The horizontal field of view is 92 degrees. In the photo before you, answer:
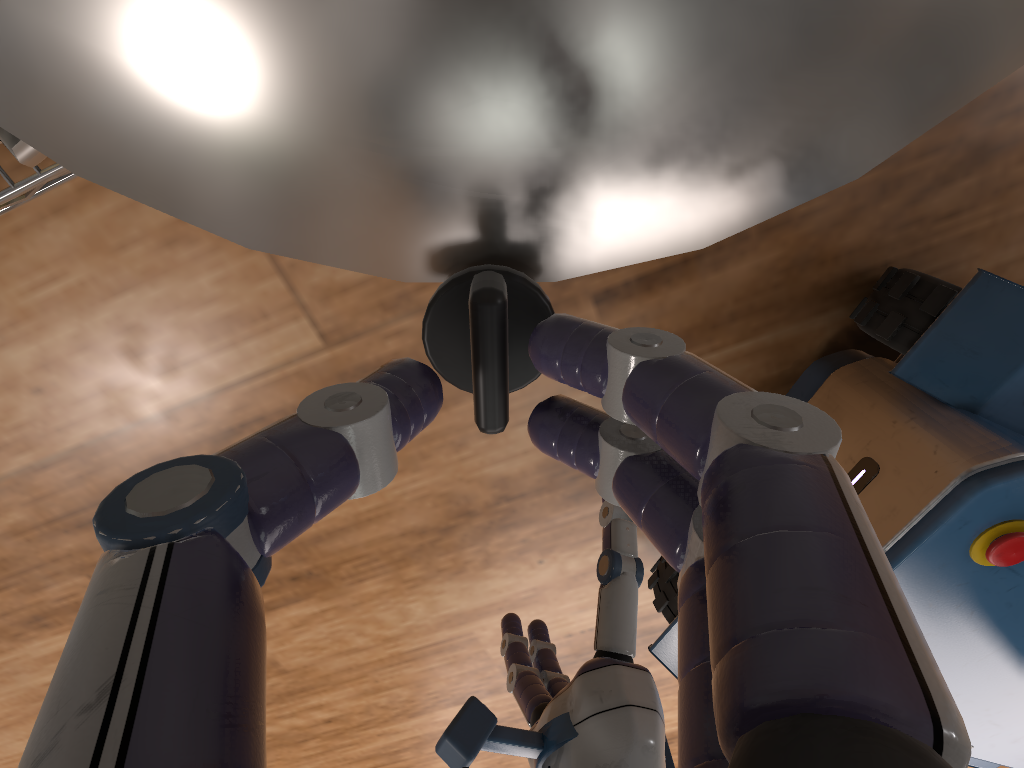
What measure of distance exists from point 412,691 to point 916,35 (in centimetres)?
104.8

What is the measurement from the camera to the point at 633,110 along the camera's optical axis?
0.369 ft

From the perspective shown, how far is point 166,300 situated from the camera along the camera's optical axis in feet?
1.77

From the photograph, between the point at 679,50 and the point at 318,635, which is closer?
the point at 679,50

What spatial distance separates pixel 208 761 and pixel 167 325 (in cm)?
62.7

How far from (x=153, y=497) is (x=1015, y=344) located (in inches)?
21.76

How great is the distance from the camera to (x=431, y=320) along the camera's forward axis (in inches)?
5.82

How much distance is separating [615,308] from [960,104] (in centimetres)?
42.7

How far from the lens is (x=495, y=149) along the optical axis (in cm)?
11.6

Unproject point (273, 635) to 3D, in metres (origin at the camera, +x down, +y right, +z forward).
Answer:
(0.411, -0.390, 0.813)

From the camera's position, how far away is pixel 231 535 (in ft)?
0.25

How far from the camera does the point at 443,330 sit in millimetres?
150

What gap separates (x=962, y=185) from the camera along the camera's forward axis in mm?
513

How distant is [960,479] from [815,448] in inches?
16.69

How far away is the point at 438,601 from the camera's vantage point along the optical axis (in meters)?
0.79

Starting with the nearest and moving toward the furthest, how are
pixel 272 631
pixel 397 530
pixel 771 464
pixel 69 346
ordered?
pixel 771 464 → pixel 69 346 → pixel 397 530 → pixel 272 631

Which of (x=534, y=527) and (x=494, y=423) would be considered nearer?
(x=494, y=423)

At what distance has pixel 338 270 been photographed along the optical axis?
0.53 metres

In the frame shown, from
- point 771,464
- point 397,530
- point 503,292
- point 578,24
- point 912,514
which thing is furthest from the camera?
point 397,530

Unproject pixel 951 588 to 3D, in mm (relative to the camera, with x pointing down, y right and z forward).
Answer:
(168, 361, 409)

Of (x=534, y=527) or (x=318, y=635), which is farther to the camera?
(x=318, y=635)

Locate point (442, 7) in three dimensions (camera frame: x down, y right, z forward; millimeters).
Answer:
(-75, -14, 99)

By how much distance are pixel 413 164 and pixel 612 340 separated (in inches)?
2.51
